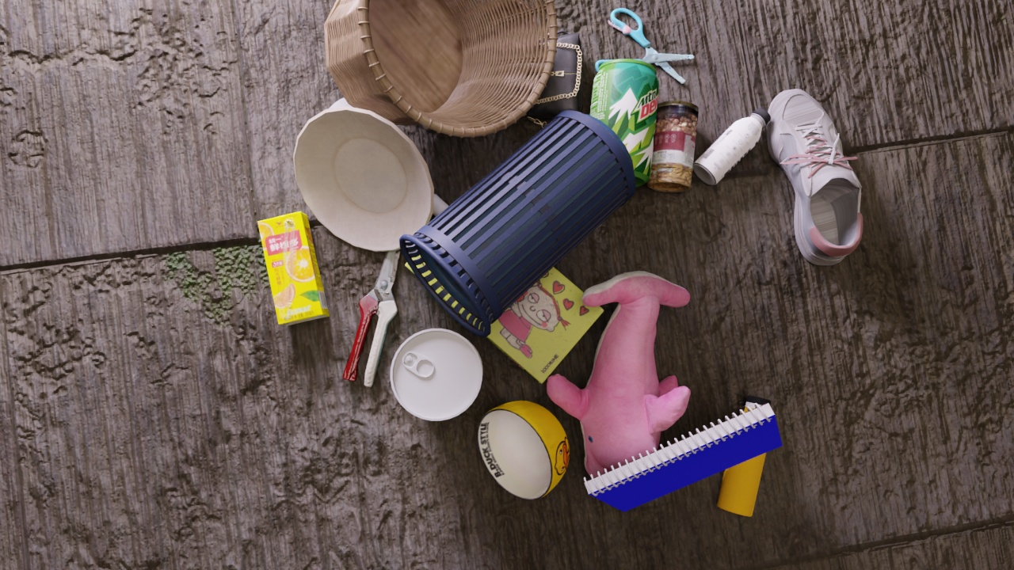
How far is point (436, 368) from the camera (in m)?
0.805
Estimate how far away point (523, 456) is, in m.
0.844
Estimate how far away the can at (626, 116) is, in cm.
91.7
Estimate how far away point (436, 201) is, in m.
0.895
